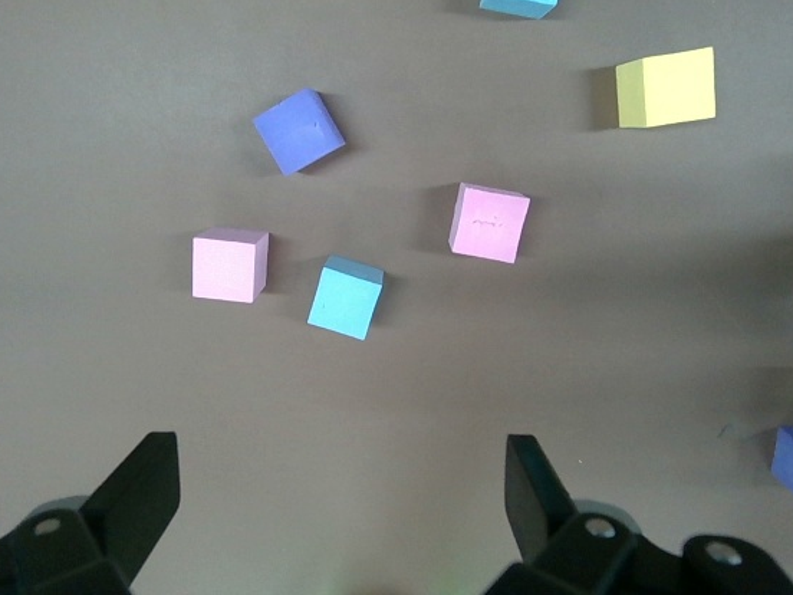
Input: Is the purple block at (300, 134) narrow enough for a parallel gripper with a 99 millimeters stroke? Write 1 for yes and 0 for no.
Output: 1
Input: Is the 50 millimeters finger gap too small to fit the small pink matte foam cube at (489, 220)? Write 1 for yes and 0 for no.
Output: 1
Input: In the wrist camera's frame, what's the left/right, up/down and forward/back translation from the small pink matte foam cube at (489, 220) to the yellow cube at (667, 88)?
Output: Right by 151 millimeters, then up by 114 millimeters, then back by 35 millimeters.
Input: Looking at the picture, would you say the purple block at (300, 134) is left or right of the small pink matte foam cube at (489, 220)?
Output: Left.
